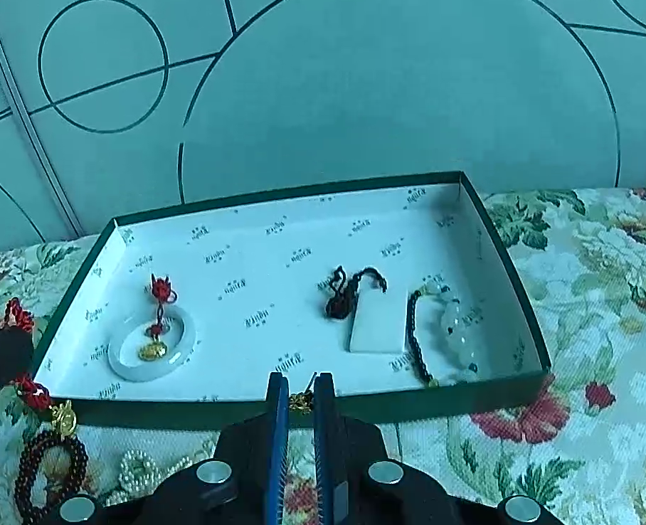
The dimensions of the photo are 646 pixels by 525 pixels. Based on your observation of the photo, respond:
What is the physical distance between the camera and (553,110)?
37.8cm

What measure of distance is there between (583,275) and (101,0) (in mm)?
477

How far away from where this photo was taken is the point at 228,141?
0.42m

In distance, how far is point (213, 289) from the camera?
33.9 centimetres

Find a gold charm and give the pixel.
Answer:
(63,418)

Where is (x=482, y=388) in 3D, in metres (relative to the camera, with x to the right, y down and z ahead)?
(0.082, 0.063, 0.207)

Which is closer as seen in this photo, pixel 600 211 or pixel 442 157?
pixel 600 211

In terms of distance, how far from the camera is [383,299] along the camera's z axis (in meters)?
0.30

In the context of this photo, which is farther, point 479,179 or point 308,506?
point 479,179

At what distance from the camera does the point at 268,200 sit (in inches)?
14.92

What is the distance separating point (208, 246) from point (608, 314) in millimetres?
332

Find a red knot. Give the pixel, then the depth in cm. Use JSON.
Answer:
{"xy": [152, 351], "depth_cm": 28.8}

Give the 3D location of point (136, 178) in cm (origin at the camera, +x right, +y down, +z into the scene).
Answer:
(-20.3, -9.4, 44.5)

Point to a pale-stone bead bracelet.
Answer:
(451, 333)

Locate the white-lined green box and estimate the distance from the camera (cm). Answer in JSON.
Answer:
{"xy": [509, 279], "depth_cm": 26.6}

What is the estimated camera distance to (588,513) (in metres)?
0.17

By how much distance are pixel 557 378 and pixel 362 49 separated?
304 millimetres

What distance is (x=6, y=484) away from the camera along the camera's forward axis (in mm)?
213

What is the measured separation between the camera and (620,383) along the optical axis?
0.726ft

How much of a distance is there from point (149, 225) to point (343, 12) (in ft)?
0.86

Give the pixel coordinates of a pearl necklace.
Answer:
(145, 472)

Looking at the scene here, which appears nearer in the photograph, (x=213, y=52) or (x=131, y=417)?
(x=131, y=417)

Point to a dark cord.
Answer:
(341, 305)
